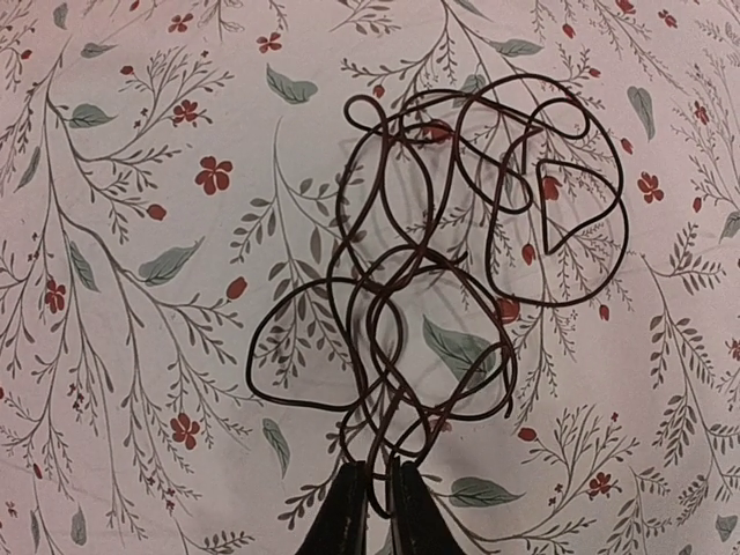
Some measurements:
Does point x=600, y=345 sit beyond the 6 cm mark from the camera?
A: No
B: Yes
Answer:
B
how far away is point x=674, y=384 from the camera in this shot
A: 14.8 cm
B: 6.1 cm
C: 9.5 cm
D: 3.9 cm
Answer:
A
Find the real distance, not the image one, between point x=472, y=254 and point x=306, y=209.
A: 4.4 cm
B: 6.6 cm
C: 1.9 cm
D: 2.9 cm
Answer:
B
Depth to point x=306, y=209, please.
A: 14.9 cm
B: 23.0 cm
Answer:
A
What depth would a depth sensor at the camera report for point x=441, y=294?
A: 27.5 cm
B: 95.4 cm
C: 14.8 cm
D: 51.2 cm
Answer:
C
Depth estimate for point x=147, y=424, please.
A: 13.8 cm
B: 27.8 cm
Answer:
A
